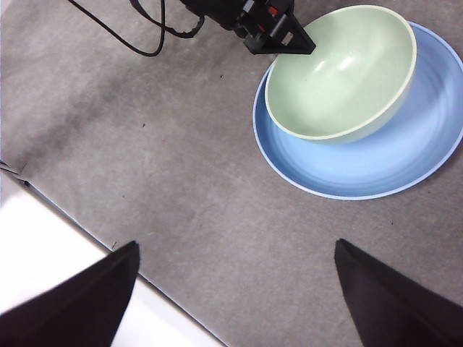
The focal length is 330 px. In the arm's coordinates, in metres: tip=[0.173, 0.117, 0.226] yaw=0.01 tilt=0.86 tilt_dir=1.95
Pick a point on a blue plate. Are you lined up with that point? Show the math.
Blue plate: pixel (385, 163)
Going straight down, the gripper lands at: (323, 290)
Gap right in the picture ≈ 0.070 m
Gap up in the picture ≈ 0.114 m
Picture right, in the arm's axes = (cos(yaw), sin(yaw)) = (cos(0.01), sin(0.01)) = (1.000, 0.010)
Picture up, in the arm's axes = (-sin(yaw), cos(yaw)) = (-0.010, 1.000)
Move = gap right × picture right + gap up × picture up = 0.070 × (1.000, 0.010) + 0.114 × (-0.010, 1.000) = (0.069, 0.115) m
New position = tip + move = (0.173, 0.117) + (0.069, 0.115) = (0.242, 0.232) m
Distance to move = √(0.069² + 0.115²) = 0.134 m
Lined up (within 0.02 m)? 0.134 ≥ 0.02, so no
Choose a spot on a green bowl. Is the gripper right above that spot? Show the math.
Green bowl: pixel (335, 94)
Going straight down, the gripper lands at: (323, 290)
Gap right in the picture ≈ 0.034 m
Gap up in the picture ≈ 0.189 m
Picture right, in the arm's axes = (cos(yaw), sin(yaw)) = (cos(0.01), sin(0.01)) = (1.000, 0.010)
Picture up, in the arm's axes = (-sin(yaw), cos(yaw)) = (-0.010, 1.000)
Move = gap right × picture right + gap up × picture up = 0.034 × (1.000, 0.010) + 0.189 × (-0.010, 1.000) = (0.032, 0.189) m
New position = tip + move = (0.173, 0.117) + (0.032, 0.189) = (0.205, 0.306) m
Distance to move = √(0.032² + 0.189²) = 0.192 m
Lined up (within 0.02 m)? 0.192 ≥ 0.02, so no
